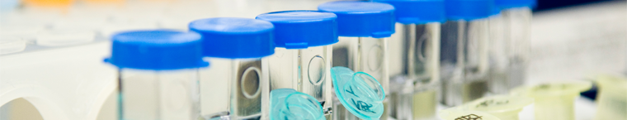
**How long would the blue lid at (157, 50) be if I held it up to a ruler?**
1.7 cm

